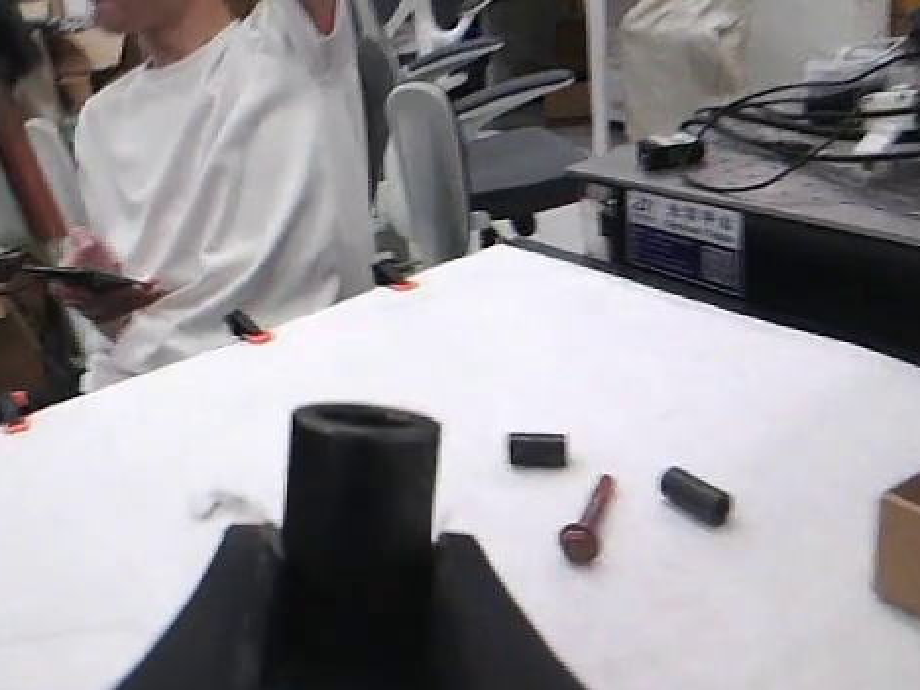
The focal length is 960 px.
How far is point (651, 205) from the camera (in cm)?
80.6
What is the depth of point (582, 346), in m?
0.663
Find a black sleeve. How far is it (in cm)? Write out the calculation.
Pixel: (360, 514)
Edge pixels: (284, 559), (433, 571)
Size in the image = √((433 - 284)² + (571 - 559)²) = 149 px
Physical size ≈ 1.7 cm
Distance from the camera = focal length × physical size / size in the image = 960 × 1.7 / 149 = 11.0 cm
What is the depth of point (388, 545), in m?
0.108
